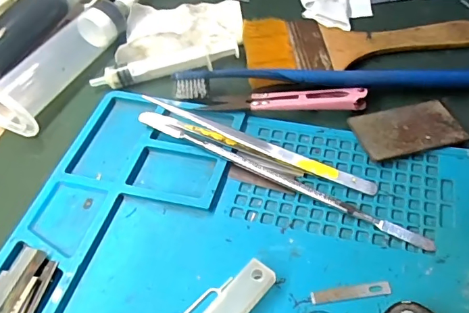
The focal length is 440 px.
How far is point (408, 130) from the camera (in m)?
0.248
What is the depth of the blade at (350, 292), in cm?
19.6
